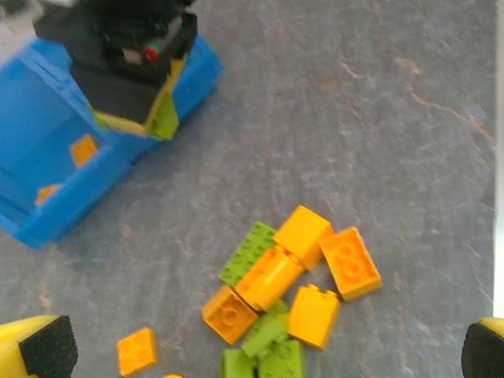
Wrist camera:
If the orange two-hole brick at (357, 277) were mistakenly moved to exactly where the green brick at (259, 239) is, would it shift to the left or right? left
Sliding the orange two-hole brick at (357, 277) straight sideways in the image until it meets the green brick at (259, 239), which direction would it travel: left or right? left
